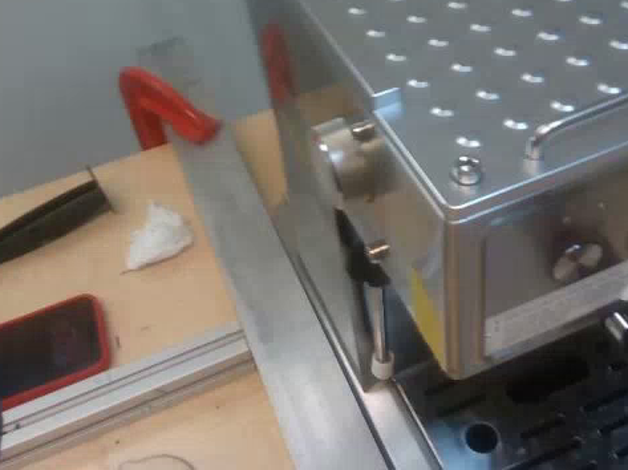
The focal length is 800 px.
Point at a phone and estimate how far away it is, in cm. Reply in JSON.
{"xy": [48, 344], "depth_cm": 61.2}
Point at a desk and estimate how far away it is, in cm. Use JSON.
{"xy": [173, 298], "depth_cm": 64.7}
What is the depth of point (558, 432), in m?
0.470
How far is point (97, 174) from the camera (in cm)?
76.1
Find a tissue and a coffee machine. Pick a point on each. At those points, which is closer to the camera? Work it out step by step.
Tissue: pixel (158, 234), depth ≈ 66.1 cm
Coffee machine: pixel (491, 5), depth ≈ 30.8 cm
Comparison: 30.8 < 66.1
Answer: coffee machine
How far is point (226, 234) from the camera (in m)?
0.621
